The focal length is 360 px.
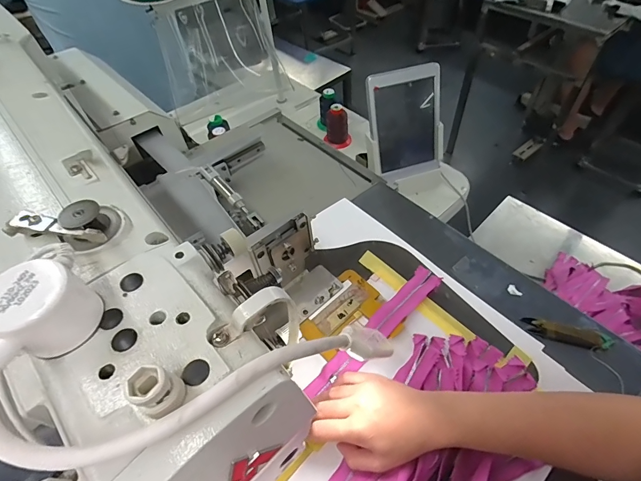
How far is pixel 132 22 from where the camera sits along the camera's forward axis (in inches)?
42.76

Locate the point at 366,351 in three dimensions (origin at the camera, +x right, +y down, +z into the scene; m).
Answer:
(0.035, 0.082, 0.263)

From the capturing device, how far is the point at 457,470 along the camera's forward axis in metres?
0.350

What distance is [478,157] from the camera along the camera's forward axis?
1.882 meters

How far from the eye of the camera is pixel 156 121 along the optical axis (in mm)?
668

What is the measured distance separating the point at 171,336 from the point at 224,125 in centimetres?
74.5

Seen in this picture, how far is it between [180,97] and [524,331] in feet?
2.903

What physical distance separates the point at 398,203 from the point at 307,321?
0.845 ft

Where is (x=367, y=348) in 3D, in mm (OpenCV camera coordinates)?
(36, 80, 264)

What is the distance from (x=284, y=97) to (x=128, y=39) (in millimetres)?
496

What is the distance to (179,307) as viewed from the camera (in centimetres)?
20.7

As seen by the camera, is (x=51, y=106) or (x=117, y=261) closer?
(x=117, y=261)

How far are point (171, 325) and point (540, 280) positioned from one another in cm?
82.1

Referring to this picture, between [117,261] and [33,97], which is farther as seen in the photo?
[33,97]

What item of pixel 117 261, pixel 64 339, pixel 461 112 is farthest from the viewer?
pixel 461 112

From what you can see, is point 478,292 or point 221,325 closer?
point 221,325

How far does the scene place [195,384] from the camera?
0.181 m

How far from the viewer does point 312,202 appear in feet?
2.123

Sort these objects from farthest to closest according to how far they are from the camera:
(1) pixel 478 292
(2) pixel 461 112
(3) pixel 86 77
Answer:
1. (2) pixel 461 112
2. (3) pixel 86 77
3. (1) pixel 478 292

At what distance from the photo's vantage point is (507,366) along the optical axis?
0.413 meters

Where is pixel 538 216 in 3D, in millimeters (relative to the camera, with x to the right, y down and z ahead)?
(571, -62, 892)

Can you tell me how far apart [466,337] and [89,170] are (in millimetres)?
429

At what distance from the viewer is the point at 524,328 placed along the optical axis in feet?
1.461
